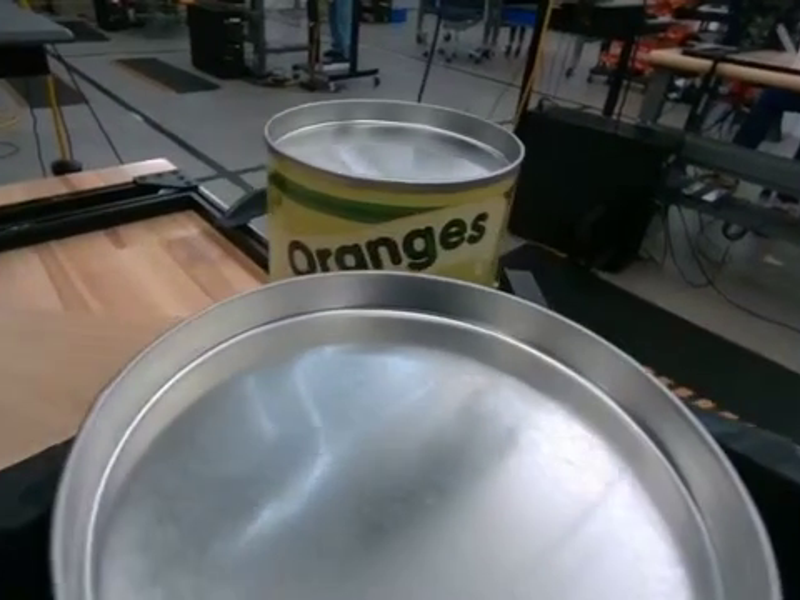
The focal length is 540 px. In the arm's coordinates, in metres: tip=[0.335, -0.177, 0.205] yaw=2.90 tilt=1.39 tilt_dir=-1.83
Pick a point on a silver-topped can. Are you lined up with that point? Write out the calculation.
Silver-topped can: pixel (407, 450)
Spot straight below the gripper: (413, 394)
Gap right in the picture ≈ -0.004 m
Gap up in the picture ≈ -0.025 m
Picture right, in the arm's axes = (cos(yaw), sin(yaw)) = (cos(2.90), sin(2.90)) = (-0.971, 0.239)
Picture up, in the arm's axes = (-sin(yaw), cos(yaw)) = (-0.239, -0.971)
Move = gap right × picture right + gap up × picture up = -0.004 × (-0.971, 0.239) + (-0.025) × (-0.239, -0.971) = (0.010, 0.023) m
New position = tip + move = (0.335, -0.177) + (0.010, 0.023) = (0.345, -0.154) m
Distance to move = √(0.010² + 0.023²) = 0.025 m
Lined up (within 0.02 m)? 0.025 ≥ 0.02, so no
